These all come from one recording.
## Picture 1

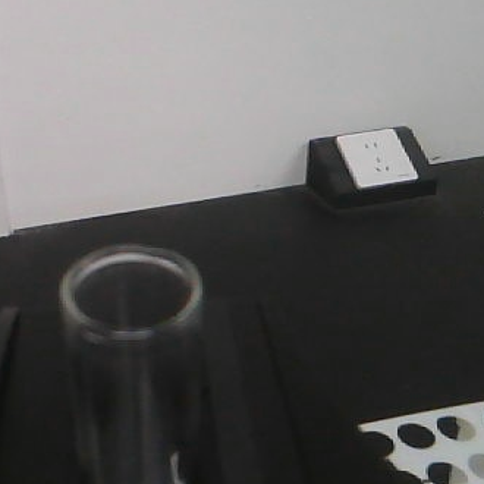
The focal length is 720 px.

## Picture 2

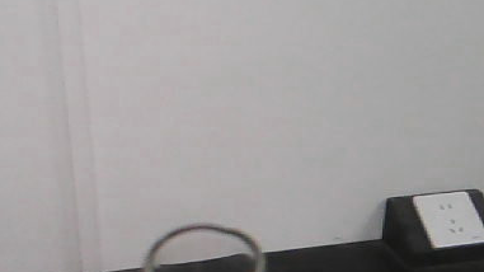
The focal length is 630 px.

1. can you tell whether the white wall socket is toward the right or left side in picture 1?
Right.
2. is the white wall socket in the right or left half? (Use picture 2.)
Right.
